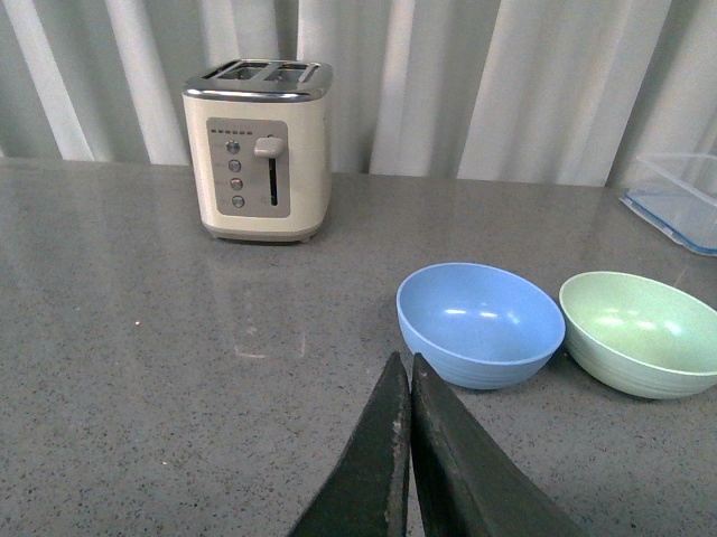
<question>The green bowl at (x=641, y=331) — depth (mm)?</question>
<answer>404 millimeters</answer>
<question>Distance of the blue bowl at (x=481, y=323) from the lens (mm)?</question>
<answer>405 millimeters</answer>
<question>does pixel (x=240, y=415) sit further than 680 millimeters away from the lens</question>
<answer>no</answer>
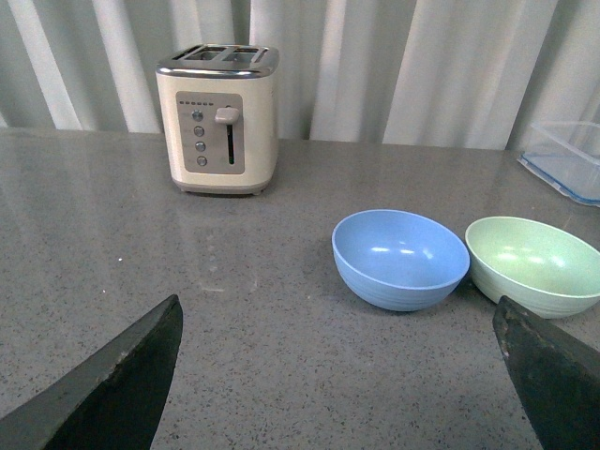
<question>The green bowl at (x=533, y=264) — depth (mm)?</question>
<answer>412 millimeters</answer>
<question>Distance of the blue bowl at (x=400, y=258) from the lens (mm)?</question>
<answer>414 millimeters</answer>
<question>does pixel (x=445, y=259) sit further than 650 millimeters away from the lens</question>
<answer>no</answer>
